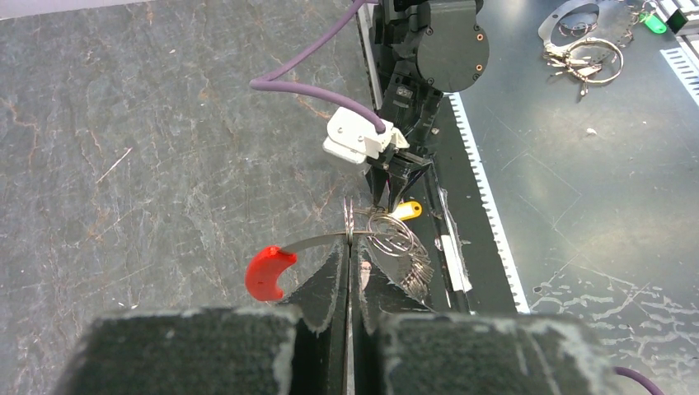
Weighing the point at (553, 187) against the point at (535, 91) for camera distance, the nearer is the point at (553, 187).
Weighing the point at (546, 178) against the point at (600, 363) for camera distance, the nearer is the point at (600, 363).
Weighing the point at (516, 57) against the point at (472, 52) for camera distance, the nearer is the point at (472, 52).
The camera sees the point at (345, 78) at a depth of five hundred seventy-one millimetres.
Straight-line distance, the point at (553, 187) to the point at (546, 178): fifteen millimetres.
